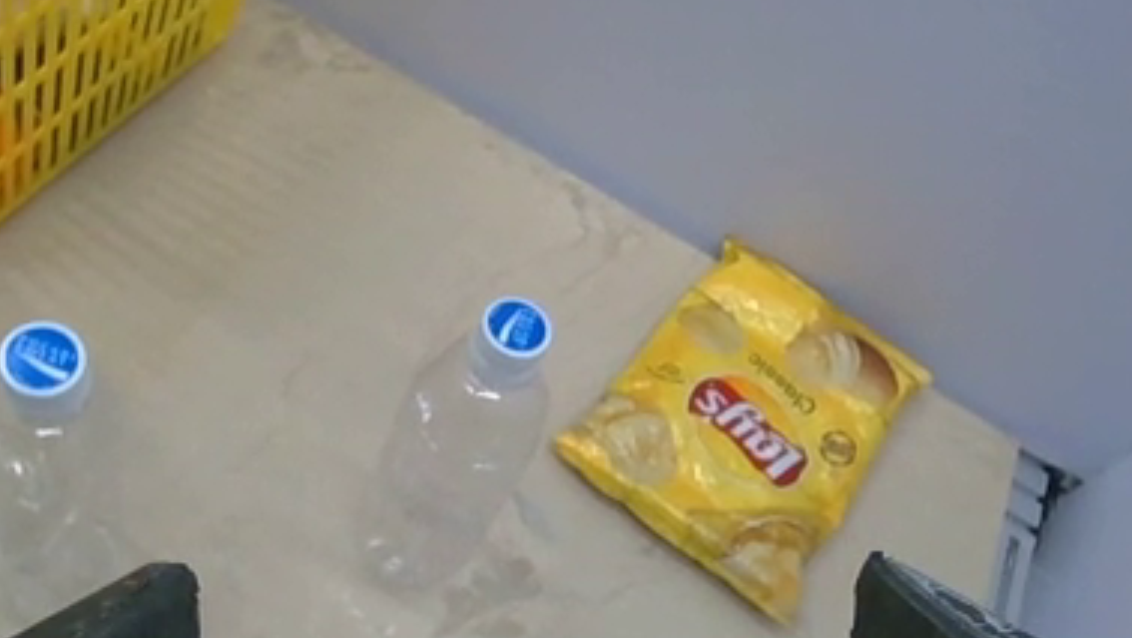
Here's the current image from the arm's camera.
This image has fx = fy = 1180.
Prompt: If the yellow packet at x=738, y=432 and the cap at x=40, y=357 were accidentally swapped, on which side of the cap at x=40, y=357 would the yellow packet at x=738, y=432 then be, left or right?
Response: Left

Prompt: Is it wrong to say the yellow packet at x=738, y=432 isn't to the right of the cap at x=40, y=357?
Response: Yes

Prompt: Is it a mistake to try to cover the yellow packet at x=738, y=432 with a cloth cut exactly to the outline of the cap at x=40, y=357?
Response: Yes

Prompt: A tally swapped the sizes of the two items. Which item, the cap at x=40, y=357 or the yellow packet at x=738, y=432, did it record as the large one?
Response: The cap

